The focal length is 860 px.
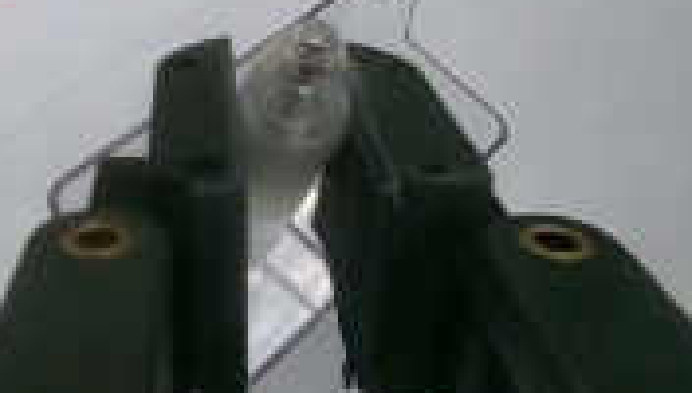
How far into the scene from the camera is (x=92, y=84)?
1.045ft

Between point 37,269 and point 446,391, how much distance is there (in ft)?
0.152

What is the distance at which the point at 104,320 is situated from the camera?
68mm

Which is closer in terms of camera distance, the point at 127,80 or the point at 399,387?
the point at 399,387

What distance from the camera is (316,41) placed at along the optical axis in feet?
0.315

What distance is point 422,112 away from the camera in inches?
3.99

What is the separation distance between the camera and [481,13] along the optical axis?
416 millimetres

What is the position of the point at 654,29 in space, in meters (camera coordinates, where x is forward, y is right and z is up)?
(0.453, 0.152, 0.084)

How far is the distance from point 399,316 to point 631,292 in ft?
0.080

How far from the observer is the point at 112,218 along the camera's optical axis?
0.267 feet

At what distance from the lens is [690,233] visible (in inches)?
15.12

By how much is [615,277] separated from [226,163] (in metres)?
0.038

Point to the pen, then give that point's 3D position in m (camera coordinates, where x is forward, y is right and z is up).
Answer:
[296, 80], at (0.096, -0.006, 0.013)

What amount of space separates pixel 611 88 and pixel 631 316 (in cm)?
36.3

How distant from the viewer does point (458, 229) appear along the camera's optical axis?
0.293 ft

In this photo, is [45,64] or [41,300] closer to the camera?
[41,300]

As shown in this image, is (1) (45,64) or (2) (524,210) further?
(2) (524,210)

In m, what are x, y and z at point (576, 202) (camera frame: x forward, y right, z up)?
(0.372, 0.093, -0.002)
